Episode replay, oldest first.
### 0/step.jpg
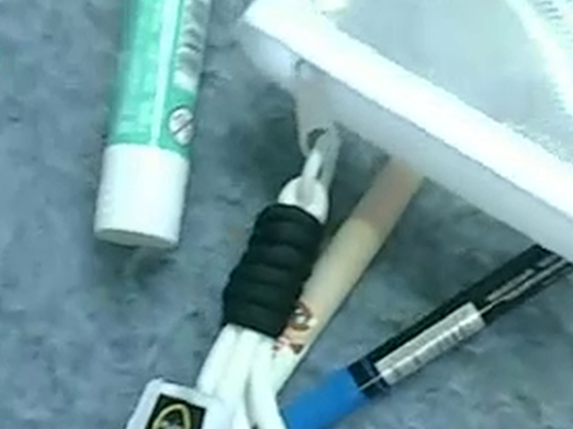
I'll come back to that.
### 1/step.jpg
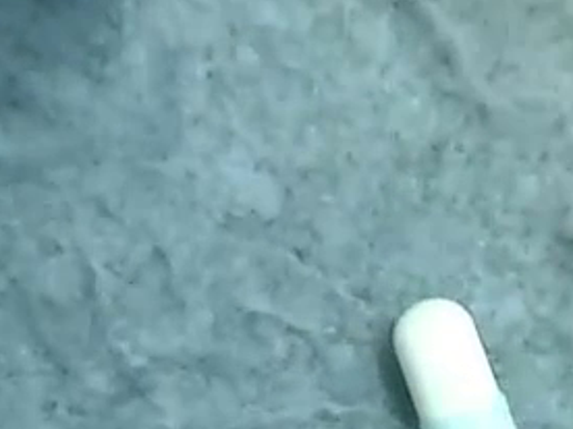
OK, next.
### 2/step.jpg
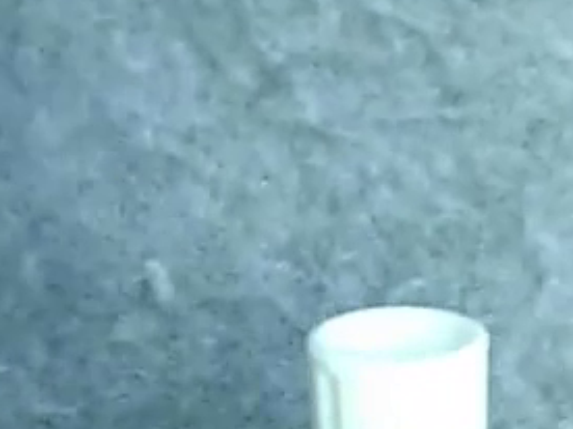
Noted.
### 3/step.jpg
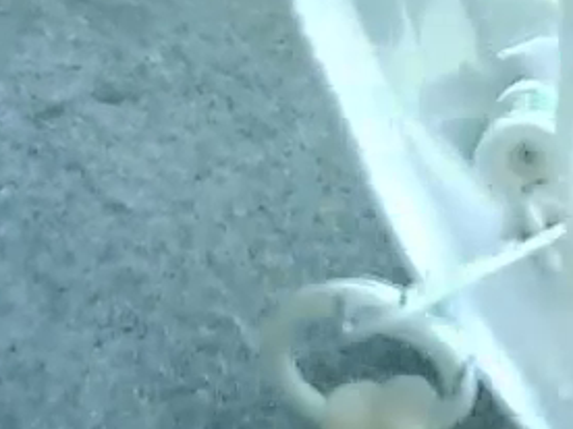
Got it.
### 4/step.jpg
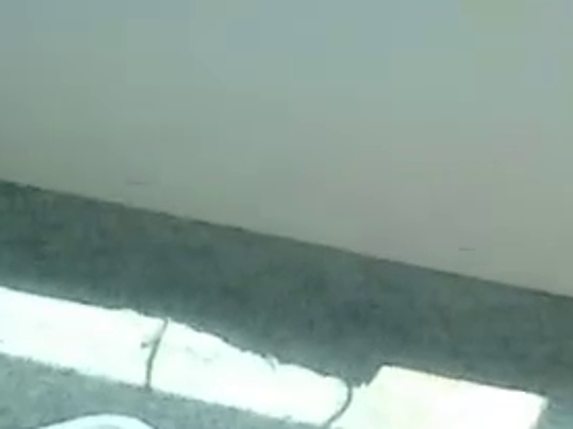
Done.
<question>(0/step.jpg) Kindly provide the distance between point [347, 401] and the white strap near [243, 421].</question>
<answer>1.0 in</answer>
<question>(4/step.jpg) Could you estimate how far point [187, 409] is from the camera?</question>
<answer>16.7 in</answer>
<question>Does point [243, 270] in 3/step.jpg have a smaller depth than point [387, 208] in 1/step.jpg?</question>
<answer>nope</answer>
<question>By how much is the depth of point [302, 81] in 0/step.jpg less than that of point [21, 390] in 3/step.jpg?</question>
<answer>2.8 in</answer>
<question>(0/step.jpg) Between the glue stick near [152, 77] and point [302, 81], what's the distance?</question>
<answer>1.6 in</answer>
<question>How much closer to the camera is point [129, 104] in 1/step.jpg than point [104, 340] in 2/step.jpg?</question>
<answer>1.4 in</answer>
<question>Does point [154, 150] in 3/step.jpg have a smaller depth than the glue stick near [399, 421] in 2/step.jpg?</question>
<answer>nope</answer>
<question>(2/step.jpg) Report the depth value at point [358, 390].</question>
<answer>4.2 in</answer>
